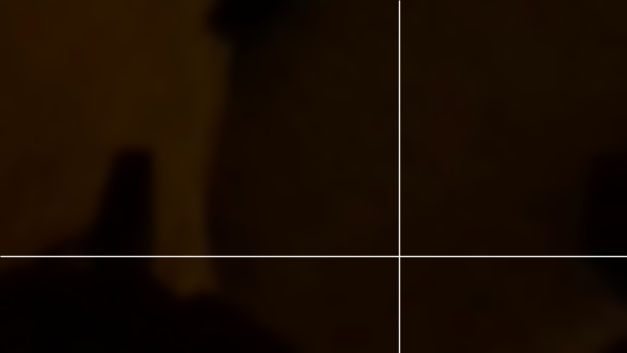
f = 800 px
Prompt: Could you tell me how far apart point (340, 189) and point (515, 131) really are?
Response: Around 3.4 inches, point to point.

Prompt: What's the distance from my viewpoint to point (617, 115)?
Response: Close to 14.8 inches.

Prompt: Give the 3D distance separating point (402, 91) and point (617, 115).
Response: It comes to 3.7 inches.

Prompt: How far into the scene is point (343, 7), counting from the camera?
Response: Estimated at 16.1 inches.

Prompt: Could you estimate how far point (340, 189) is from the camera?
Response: Close to 15.9 inches.

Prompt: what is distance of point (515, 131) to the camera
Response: Looks like 15.1 inches.

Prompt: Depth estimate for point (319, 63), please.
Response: That's 16.2 inches.

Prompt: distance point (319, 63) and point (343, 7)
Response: I get 1.2 inches.

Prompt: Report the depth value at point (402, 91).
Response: Around 15.5 inches.

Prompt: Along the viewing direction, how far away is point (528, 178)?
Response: It's about 15.3 inches away.

